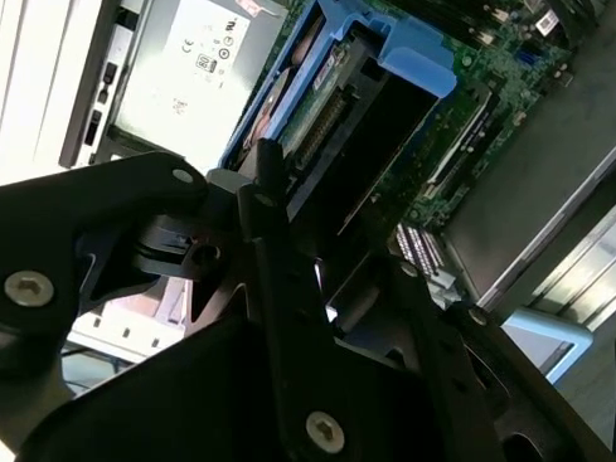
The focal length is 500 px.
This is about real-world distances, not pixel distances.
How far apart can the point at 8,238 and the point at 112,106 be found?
10.69 inches

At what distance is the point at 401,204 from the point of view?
460 mm

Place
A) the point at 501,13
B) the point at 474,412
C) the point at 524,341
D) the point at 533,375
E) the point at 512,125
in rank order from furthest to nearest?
the point at 524,341 > the point at 512,125 > the point at 501,13 > the point at 533,375 > the point at 474,412

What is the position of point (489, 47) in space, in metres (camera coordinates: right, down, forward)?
(0.159, -0.162, 0.446)

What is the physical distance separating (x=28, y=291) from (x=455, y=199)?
0.500 meters

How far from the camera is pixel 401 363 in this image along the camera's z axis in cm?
9.9

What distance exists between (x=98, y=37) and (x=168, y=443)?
0.940 feet

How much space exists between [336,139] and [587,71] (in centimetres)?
39.2

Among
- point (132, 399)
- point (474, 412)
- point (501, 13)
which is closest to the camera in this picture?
point (132, 399)

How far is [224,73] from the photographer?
0.313m

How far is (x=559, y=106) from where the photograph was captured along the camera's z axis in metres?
0.447

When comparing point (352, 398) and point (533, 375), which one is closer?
point (352, 398)

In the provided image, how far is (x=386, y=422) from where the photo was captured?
80 millimetres

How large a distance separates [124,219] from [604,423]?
2.498 metres

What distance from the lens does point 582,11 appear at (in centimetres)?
37.4

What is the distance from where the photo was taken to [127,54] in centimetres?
29.8

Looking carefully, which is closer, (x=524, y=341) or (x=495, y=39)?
(x=495, y=39)

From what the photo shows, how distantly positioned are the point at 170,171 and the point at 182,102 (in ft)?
0.753

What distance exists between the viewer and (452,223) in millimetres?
532

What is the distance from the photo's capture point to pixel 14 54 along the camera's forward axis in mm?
448

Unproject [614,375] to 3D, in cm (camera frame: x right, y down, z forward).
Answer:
(115.8, 54.9, 197.1)

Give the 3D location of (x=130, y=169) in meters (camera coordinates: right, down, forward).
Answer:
(-0.037, -0.013, 0.102)

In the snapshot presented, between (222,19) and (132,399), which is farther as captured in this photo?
(222,19)
